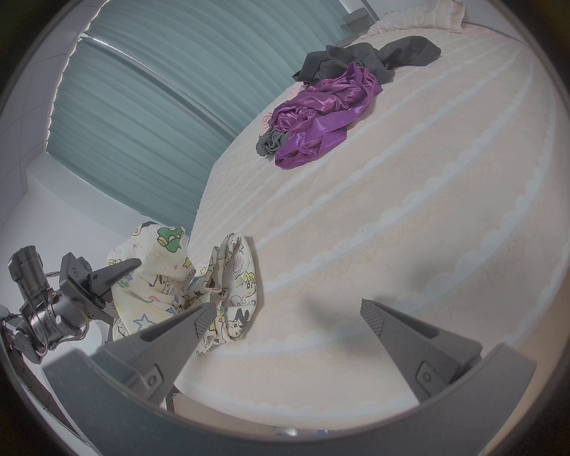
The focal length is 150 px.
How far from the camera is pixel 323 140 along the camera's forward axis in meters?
0.234

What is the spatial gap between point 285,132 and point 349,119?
156 mm

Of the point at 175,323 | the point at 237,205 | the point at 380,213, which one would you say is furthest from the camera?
the point at 237,205

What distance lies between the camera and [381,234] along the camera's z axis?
0.132m

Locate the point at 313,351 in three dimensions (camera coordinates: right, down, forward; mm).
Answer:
(28, 116, 120)

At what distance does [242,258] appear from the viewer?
0.810 feet

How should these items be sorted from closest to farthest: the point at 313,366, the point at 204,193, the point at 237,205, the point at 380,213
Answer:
the point at 313,366, the point at 380,213, the point at 237,205, the point at 204,193

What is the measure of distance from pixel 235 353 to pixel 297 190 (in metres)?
0.267

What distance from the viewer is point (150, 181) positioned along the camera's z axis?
1427mm

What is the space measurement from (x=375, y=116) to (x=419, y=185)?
167 mm

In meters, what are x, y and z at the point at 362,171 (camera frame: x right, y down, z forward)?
(0.100, -0.074, 0.179)

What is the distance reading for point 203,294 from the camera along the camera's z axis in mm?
219

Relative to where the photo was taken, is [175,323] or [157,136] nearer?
[175,323]

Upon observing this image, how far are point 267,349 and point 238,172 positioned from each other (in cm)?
54.3

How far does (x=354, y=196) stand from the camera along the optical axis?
0.172m

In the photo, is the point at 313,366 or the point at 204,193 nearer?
the point at 313,366

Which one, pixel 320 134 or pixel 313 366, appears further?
pixel 320 134

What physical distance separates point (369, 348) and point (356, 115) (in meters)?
0.317

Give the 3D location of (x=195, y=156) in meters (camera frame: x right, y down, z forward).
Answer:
(-0.959, -0.779, 1.415)

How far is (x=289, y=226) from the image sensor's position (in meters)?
0.224

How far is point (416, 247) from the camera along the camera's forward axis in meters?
0.104

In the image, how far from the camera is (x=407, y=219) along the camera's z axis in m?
0.120

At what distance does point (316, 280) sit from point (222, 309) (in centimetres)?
14.3
